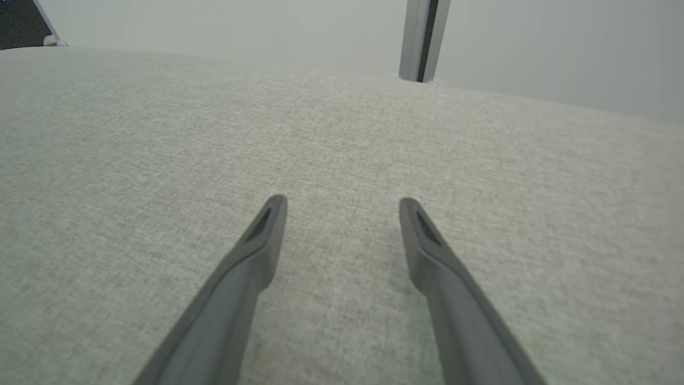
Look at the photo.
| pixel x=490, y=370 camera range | 0.056 m. |
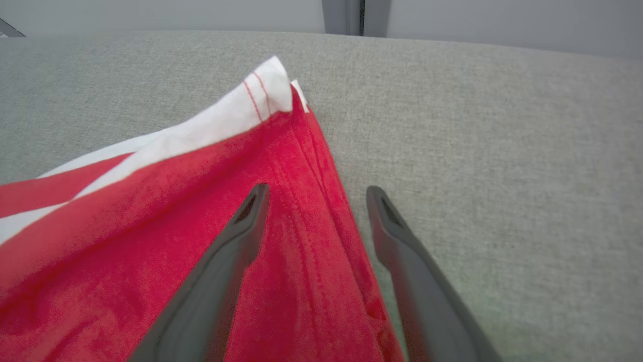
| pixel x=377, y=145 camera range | 0.121 m. |
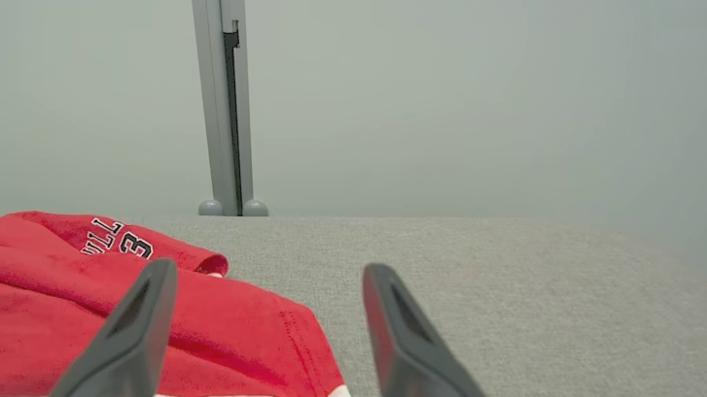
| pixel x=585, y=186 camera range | 0.737 m. |
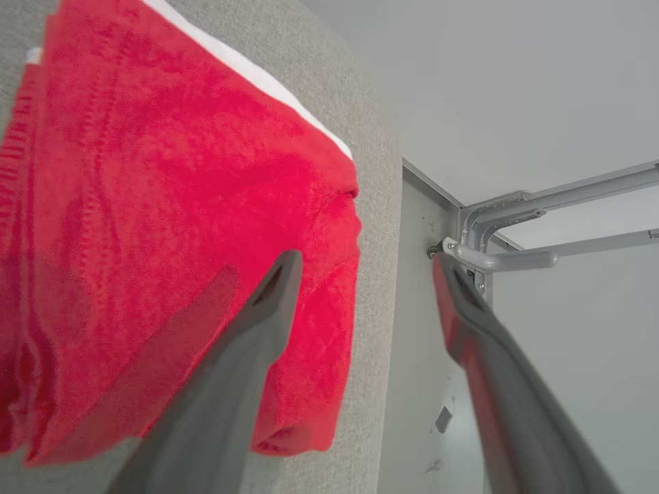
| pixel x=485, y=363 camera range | 0.068 m. |
